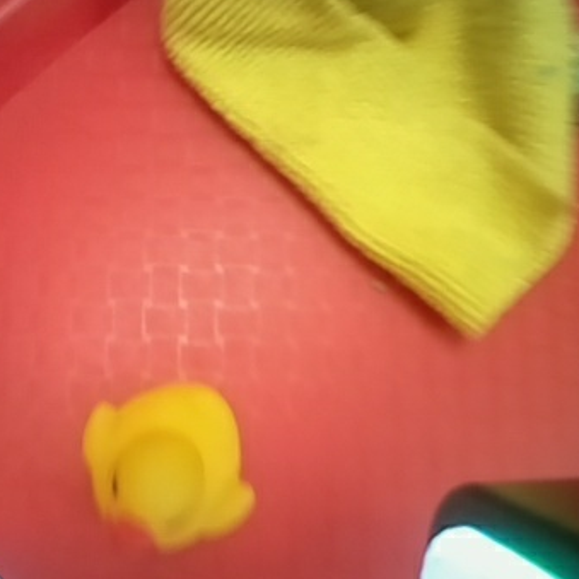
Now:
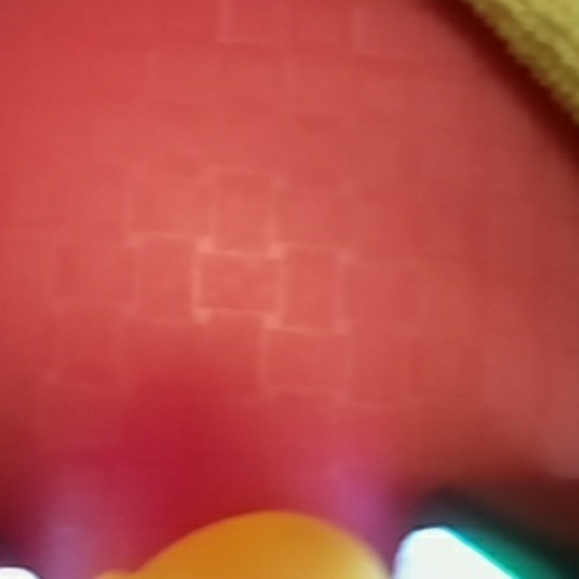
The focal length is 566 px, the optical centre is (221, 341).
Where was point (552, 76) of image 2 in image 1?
[284, 170]
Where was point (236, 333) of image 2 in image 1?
[129, 309]
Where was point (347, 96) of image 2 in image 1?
[181, 188]
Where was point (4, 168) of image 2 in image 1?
[12, 234]
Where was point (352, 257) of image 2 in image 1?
[186, 268]
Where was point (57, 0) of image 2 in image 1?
[33, 149]
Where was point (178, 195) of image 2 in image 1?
[98, 243]
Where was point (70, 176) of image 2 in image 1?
[45, 237]
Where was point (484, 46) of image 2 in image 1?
[253, 155]
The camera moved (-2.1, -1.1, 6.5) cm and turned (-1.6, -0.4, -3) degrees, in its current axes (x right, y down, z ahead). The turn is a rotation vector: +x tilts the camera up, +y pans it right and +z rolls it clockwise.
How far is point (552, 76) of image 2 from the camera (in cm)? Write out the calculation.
Same point in image 1: (284, 170)
Lens distortion: too large to triangulate
Estimated depth ≈ 6.3 cm
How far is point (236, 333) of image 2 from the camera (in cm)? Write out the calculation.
Same point in image 1: (129, 309)
Lens distortion: small
With the camera's turn undone = (129, 309) rotated by (1.6, 0.4, 3) degrees = (135, 288)
Shift in x = 135 - 236 = -101 px
Pixels from centre = 135 - 221 = -86 px
Depth = (focal length · move right - pixels from centre · move ahead) / shift = (566 · (-2.1) - (-86) · 6.5) / (-101) = (-1188.6 - (-559)) / (-101) = -629.6 / (-101) = 6.2 cm
